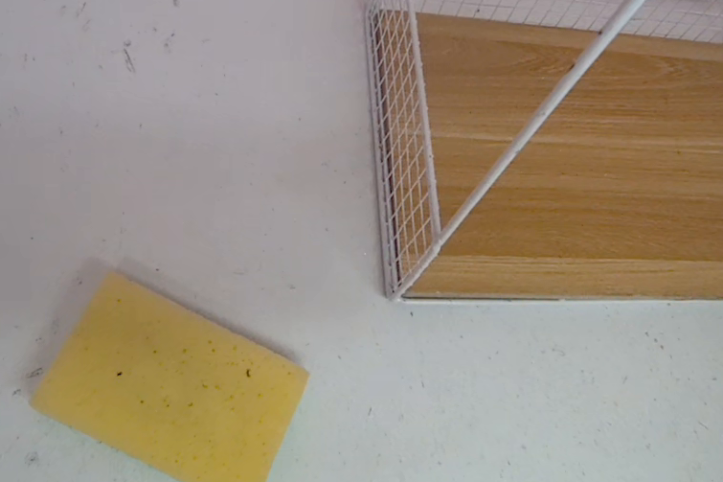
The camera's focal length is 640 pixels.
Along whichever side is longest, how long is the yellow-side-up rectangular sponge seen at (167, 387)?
11.3 cm
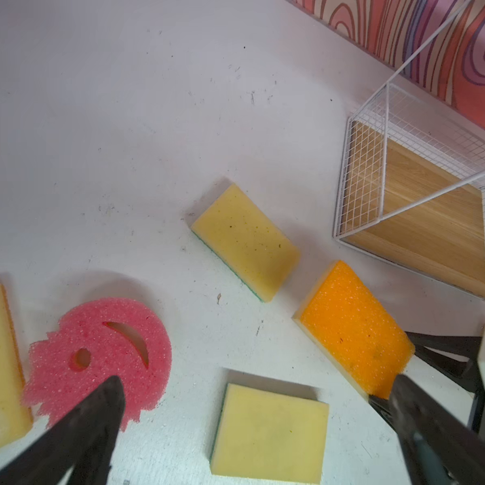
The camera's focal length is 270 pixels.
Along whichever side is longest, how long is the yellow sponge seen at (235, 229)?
11.3 cm
